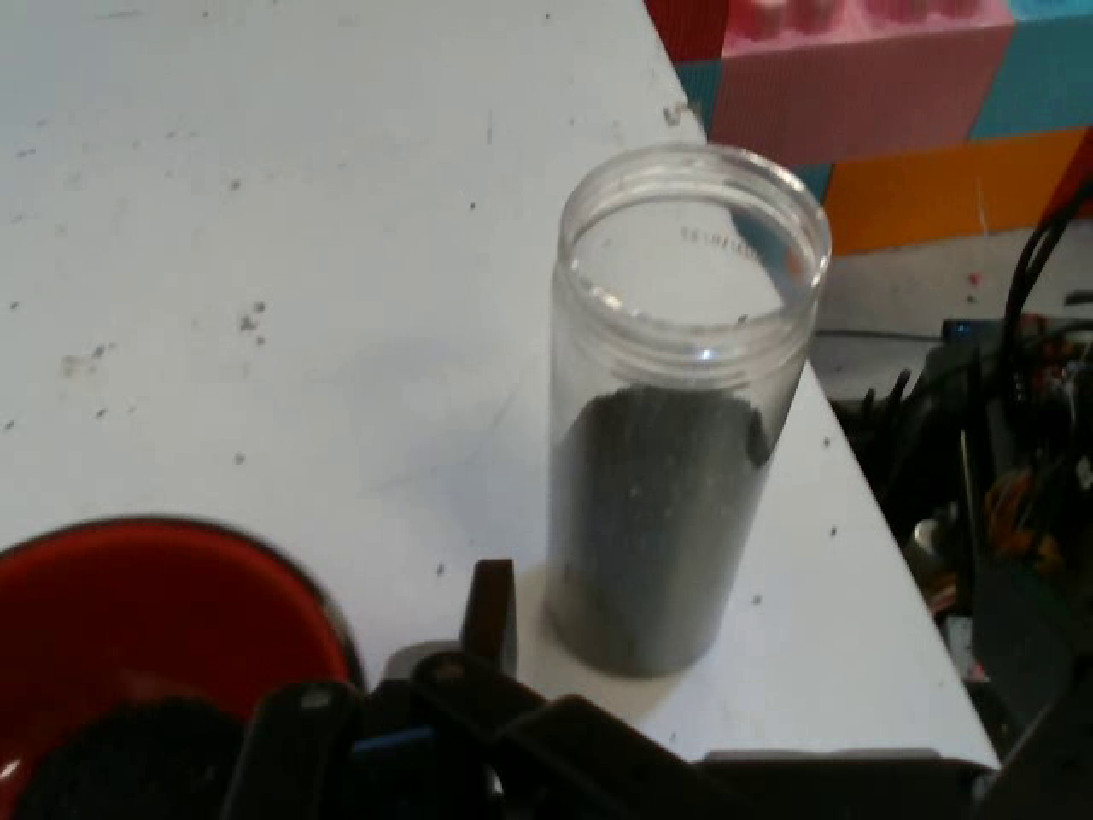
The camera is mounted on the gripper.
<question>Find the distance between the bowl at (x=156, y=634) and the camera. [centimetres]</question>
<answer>34.4 cm</answer>
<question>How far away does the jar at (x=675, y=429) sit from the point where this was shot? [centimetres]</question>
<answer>23.8 cm</answer>
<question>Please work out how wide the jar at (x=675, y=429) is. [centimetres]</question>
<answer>6.0 cm</answer>
